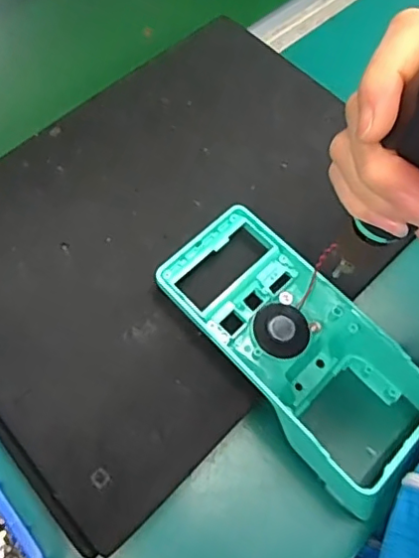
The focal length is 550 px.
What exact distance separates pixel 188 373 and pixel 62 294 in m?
0.10

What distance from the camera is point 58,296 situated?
36.2 centimetres

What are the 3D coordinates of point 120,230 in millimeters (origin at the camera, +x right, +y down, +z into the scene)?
(-63, -35, 383)

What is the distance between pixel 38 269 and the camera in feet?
1.20

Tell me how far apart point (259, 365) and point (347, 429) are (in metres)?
0.08

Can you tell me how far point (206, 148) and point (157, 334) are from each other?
0.492 feet

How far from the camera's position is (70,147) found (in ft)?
1.33

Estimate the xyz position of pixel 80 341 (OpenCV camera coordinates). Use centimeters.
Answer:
(-8.2, 3.7, 35.3)

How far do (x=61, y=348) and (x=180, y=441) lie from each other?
90mm

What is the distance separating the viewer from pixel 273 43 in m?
0.51

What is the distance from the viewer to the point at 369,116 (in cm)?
19.4

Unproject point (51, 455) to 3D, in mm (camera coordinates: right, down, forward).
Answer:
(-91, 97, 326)

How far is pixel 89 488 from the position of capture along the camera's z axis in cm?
32.1

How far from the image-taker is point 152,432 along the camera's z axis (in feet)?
1.12

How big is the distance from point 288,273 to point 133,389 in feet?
0.40

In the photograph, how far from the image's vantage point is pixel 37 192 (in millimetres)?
387

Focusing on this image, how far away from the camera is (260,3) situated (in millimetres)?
545

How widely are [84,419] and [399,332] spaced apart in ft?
0.74
